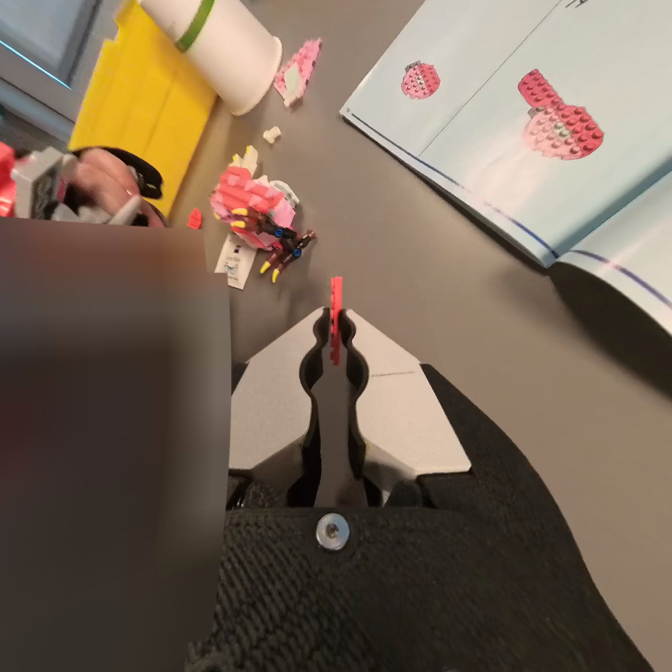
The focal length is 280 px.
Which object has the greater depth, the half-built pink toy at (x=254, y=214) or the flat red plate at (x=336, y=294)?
The half-built pink toy.
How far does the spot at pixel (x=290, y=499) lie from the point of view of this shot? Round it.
0.17 metres.
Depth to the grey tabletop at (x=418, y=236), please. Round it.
0.16 metres.
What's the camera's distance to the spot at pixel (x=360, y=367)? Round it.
0.10 metres.
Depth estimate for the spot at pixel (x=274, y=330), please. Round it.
0.22 metres.
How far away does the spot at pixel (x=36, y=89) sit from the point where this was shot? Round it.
1.86 metres.
